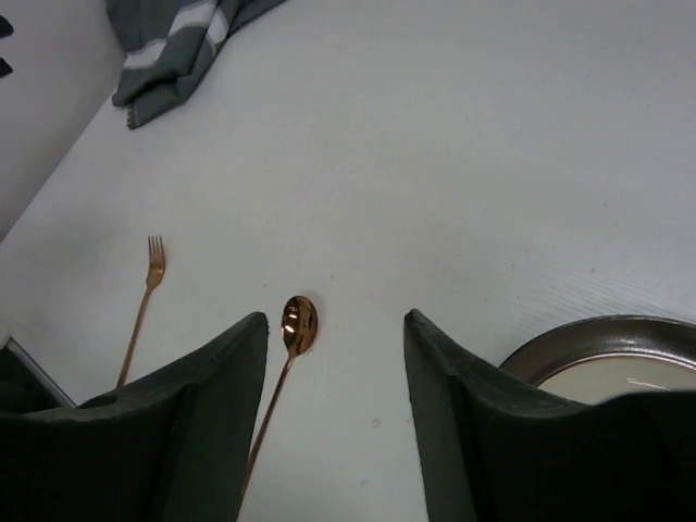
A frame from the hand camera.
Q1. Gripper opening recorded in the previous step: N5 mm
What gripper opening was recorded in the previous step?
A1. The gripper opening recorded in the previous step was N5 mm.

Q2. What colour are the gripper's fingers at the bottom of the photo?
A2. Black or very dark

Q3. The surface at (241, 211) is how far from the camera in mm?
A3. 478 mm from the camera.

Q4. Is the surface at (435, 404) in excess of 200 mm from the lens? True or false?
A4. False

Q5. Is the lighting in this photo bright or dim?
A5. Fairly dim

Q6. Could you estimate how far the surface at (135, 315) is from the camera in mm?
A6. It's about 482 mm away.

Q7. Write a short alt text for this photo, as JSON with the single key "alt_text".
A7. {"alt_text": "A robot gripper over a white surface with a copper-coloured fork and spoon, a folded striped cloth and a round dark-rimmed dish"}

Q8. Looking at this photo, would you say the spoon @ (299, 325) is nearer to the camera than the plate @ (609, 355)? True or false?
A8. False

